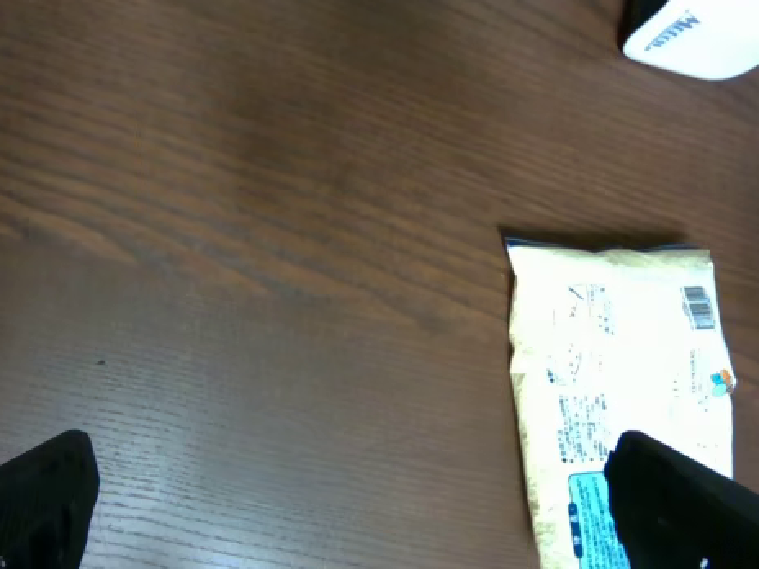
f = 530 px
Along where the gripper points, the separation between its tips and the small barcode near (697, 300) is 19.1 cm.
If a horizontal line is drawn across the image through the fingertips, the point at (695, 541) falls below it.
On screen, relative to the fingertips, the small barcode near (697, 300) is higher.
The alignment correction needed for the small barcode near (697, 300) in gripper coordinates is 19.8 cm right and 7.1 cm down.
